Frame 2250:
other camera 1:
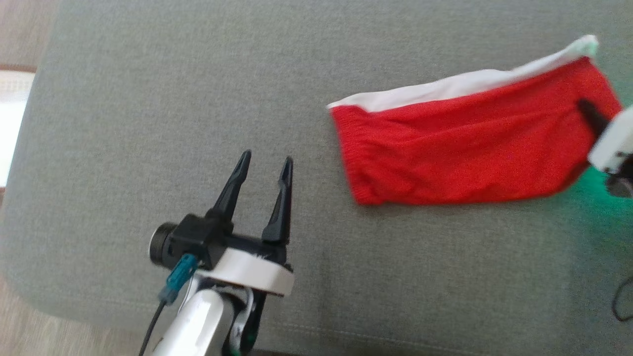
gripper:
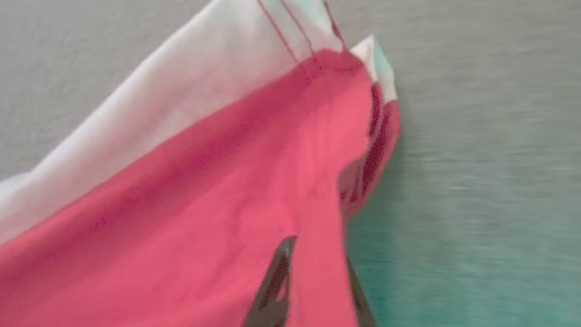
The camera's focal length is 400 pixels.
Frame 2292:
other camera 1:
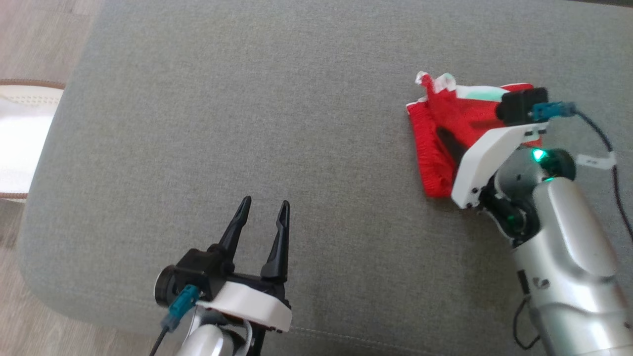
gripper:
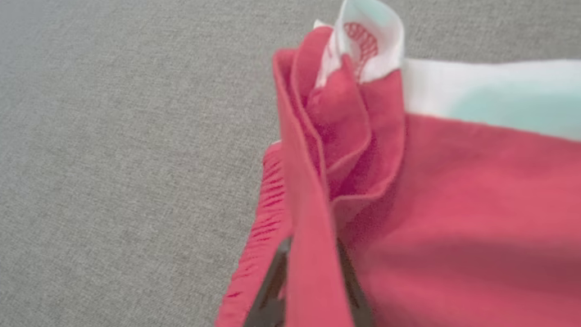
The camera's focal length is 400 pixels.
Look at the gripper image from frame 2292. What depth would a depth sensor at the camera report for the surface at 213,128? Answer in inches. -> around 7.8in
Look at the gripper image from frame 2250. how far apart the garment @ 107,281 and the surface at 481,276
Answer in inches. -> around 4.5in
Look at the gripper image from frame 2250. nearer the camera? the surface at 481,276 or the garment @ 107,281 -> the surface at 481,276
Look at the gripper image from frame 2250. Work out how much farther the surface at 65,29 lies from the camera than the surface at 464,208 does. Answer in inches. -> around 4.4in
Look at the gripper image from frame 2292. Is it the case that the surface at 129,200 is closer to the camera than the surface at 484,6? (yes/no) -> no
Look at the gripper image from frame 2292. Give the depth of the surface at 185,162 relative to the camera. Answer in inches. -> around 7.7in
